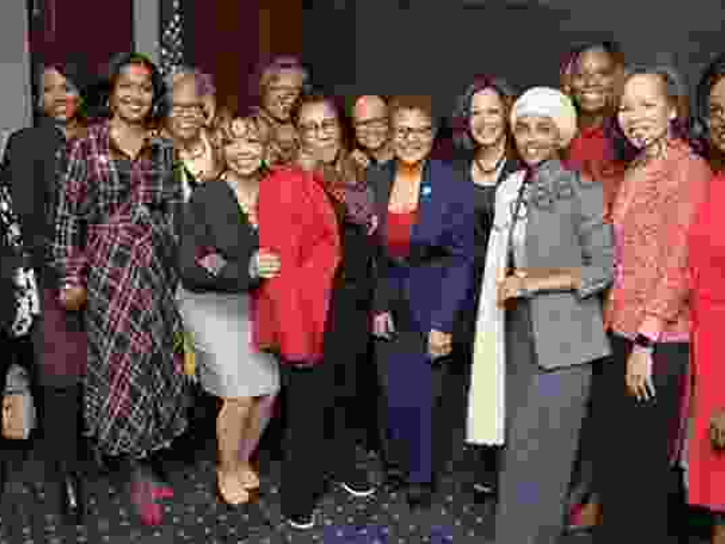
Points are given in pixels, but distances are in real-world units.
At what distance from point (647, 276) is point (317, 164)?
116 cm

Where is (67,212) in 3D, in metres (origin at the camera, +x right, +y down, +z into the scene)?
(-0.93, -0.19, 2.60)

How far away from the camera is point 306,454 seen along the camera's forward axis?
2773 mm

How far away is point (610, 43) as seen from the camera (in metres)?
2.83

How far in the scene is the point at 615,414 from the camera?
2.36m

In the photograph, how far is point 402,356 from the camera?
111 inches

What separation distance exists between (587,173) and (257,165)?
107 centimetres

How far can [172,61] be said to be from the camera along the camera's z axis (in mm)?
4770

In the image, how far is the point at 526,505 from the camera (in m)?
2.31

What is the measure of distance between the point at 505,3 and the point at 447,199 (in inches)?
76.2

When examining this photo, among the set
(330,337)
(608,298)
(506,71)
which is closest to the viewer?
(608,298)

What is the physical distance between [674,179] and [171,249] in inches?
61.5

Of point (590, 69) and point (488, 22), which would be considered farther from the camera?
point (488, 22)

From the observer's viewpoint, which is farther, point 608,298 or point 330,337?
point 330,337

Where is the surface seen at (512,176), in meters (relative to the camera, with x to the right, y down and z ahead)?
(0.45, -0.29, 2.46)

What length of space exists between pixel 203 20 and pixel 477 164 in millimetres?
2691

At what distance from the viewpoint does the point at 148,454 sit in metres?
2.96

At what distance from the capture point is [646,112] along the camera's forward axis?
7.41ft

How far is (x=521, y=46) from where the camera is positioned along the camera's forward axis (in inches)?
164

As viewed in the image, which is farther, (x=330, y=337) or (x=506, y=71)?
(x=506, y=71)

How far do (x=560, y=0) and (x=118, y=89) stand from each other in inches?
92.6

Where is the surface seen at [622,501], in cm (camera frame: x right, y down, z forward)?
(75, 66, 236)

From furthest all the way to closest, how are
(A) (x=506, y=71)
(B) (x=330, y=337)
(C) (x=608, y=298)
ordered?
(A) (x=506, y=71)
(B) (x=330, y=337)
(C) (x=608, y=298)
